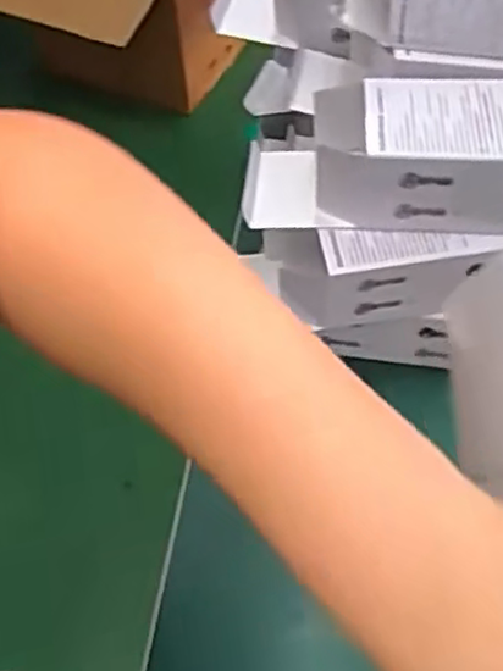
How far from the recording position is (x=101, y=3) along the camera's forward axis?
1.553 metres

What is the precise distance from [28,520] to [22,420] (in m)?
0.125

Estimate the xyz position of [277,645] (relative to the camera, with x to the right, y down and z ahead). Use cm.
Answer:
(2.0, 19.5, 56.7)

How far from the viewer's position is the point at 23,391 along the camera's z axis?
3.537ft

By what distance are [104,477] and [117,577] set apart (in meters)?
0.123

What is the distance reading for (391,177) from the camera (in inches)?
18.30

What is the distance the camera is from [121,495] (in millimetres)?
1112

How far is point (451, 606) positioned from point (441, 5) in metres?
0.373

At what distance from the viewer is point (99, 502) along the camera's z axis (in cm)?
111.5

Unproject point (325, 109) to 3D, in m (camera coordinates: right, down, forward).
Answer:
(0.046, -0.141, 0.491)

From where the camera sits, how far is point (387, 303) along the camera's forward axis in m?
0.538

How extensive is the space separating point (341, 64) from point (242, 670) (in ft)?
1.370

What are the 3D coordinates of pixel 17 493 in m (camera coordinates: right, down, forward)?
(-0.285, 0.187, 1.107)

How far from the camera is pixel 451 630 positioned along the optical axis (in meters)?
0.213

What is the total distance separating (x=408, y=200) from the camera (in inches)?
18.96

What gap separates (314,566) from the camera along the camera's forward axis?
230 millimetres

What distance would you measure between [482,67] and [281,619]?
1.243 ft
